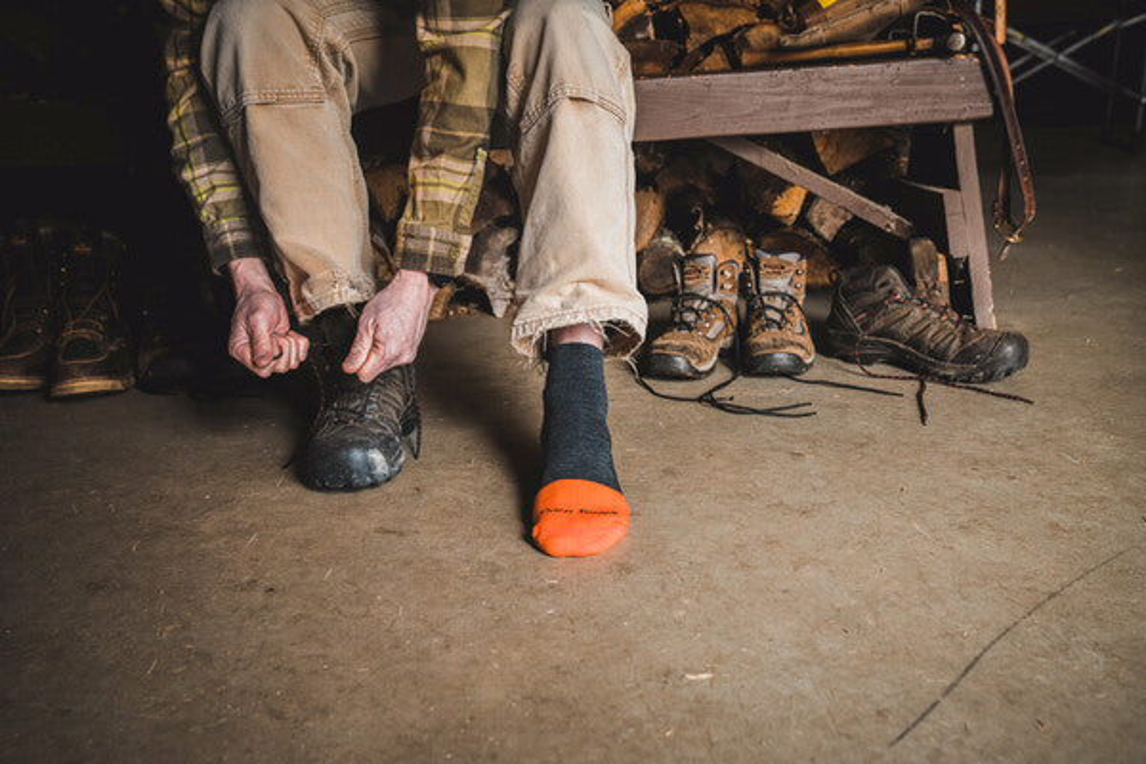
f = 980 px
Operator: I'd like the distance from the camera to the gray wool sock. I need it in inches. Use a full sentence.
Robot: The range from the camera to the gray wool sock is 42.3 in.
